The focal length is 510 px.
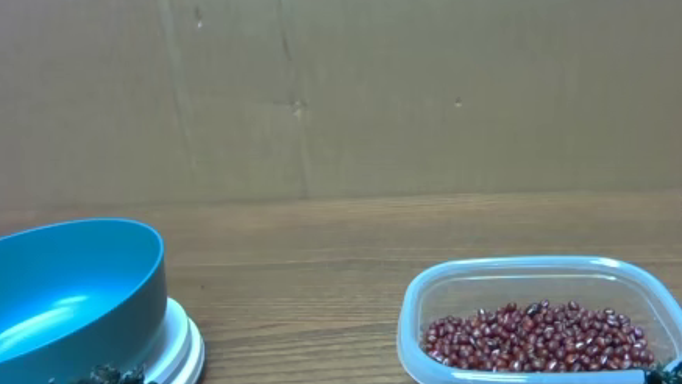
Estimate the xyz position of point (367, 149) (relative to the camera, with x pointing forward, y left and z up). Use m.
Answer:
(0.618, -0.034, 0.051)

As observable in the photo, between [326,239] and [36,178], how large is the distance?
432 millimetres

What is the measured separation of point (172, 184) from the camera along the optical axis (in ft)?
2.26

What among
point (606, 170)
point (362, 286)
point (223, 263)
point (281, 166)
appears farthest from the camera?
point (281, 166)

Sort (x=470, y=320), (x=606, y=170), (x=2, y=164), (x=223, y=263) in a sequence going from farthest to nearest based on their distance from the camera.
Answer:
(x=2, y=164) > (x=606, y=170) > (x=223, y=263) > (x=470, y=320)

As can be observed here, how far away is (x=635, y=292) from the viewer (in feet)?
0.98

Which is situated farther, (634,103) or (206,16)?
(206,16)

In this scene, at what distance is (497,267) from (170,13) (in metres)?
0.47

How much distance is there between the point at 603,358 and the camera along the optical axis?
27.3 centimetres

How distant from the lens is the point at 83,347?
0.28m

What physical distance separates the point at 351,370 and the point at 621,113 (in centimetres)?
41.9

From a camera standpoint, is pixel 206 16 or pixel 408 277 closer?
pixel 408 277

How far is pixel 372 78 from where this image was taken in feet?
1.91

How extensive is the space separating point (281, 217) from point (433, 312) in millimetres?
321

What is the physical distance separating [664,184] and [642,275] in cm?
33.3

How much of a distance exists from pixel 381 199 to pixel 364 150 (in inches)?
2.51

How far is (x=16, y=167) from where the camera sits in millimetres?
720

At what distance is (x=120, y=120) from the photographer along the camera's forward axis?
26.14 inches

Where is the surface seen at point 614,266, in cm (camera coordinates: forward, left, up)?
(31.0, -17.7, -4.8)

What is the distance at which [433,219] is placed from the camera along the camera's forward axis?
56.1 cm

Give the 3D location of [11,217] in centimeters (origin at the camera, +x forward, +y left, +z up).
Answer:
(73.4, 44.5, -3.6)

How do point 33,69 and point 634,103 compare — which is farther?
point 33,69

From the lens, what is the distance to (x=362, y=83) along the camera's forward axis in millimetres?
587
